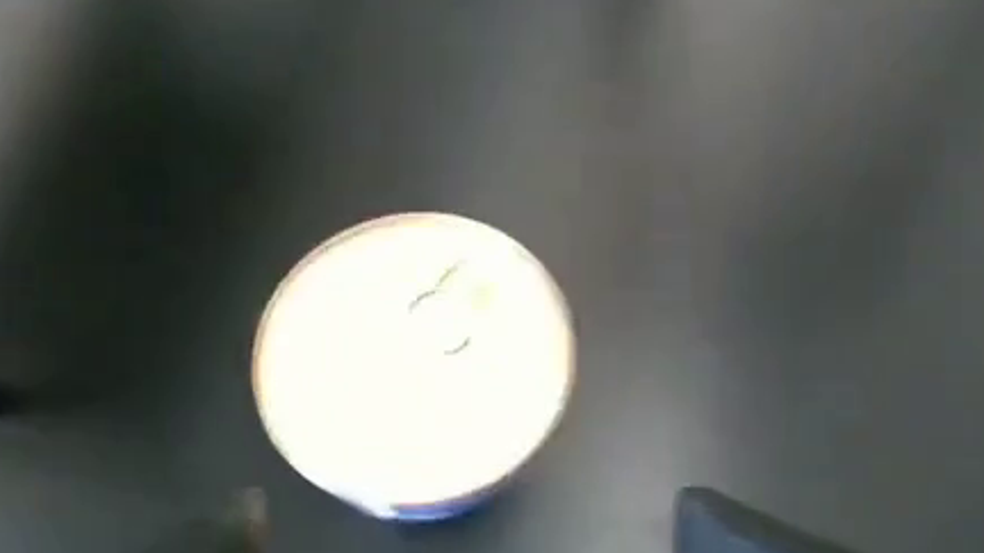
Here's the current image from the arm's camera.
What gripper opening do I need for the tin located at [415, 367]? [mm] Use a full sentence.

The real-world width of the tin located at [415, 367] is close to 89 mm.

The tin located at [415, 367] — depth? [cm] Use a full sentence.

Along the camera's viewing axis, the tin located at [415, 367] is 20.1 cm out.

